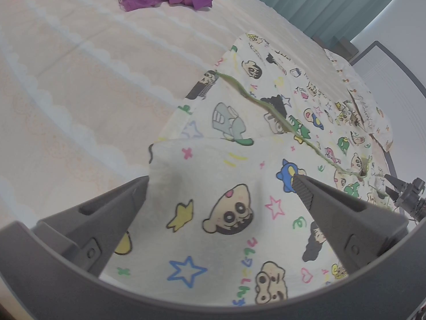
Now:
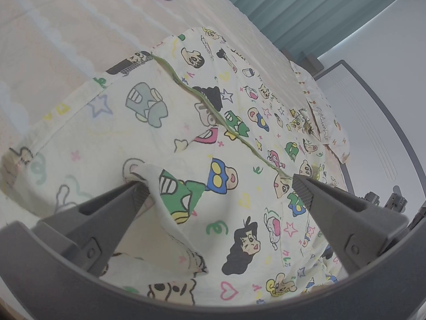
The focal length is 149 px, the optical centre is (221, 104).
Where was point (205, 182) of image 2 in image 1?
[286, 184]
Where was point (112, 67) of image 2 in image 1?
[190, 92]
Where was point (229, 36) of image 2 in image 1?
[269, 37]
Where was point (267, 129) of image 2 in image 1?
[321, 127]
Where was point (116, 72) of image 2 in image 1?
[195, 96]
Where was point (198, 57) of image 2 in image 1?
[254, 66]
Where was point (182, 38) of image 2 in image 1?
[235, 50]
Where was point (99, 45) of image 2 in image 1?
[169, 71]
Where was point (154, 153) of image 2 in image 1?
[245, 167]
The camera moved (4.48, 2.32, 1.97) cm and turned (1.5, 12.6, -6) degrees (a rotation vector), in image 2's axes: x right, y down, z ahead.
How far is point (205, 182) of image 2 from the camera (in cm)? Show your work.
Match in image 1: (286, 184)
Lens distortion: too large to triangulate
Depth by eye: about 13.4 cm
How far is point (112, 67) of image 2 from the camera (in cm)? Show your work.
Match in image 1: (190, 92)
Lens distortion: too large to triangulate
Depth by eye: about 13.0 cm
